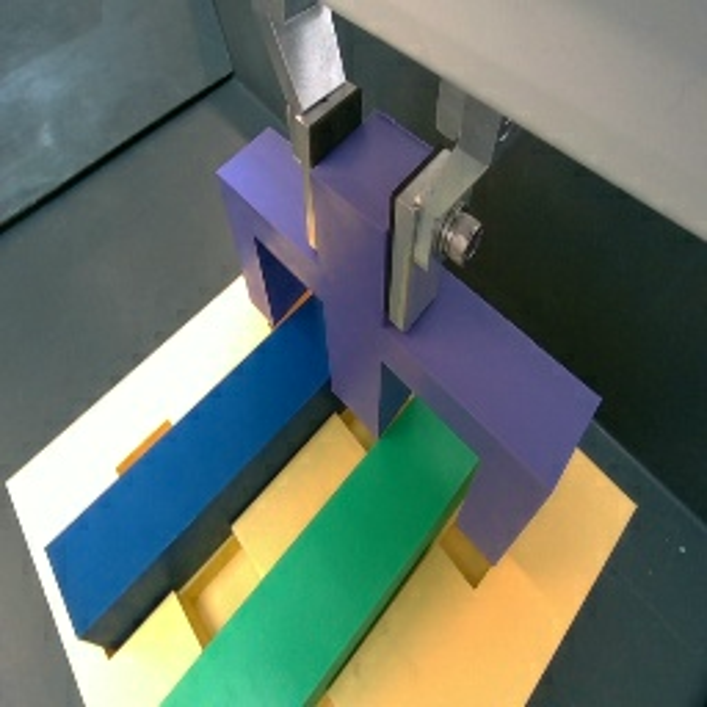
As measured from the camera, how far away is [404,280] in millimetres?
127

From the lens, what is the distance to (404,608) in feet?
0.633

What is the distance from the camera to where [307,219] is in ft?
0.504

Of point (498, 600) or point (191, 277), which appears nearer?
point (498, 600)

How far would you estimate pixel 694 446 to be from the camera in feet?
0.798

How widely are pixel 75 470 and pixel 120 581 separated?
7.5 centimetres

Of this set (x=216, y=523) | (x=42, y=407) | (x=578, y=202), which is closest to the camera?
(x=216, y=523)

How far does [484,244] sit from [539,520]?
0.501 ft

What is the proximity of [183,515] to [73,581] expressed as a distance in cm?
4.7

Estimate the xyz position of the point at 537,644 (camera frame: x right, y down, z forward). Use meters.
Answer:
(0.083, 0.095, 0.185)

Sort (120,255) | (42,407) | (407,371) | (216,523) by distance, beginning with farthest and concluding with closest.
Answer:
(120,255) → (42,407) → (216,523) → (407,371)

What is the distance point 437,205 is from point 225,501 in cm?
14.4

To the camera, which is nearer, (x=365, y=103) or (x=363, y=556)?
(x=363, y=556)

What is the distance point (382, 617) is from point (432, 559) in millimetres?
31

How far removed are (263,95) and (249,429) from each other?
1.074 ft

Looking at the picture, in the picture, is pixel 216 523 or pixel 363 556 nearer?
pixel 363 556

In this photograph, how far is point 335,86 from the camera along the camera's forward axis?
133 millimetres

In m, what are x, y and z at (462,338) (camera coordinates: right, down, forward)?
(0.039, -0.004, 0.145)

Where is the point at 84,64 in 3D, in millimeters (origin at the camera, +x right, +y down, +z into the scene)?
(-248, -205, 405)

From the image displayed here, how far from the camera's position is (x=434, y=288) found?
0.146m

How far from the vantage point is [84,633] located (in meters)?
0.170

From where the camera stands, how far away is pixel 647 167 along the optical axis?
6.2cm

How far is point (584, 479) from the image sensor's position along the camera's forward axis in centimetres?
21.5
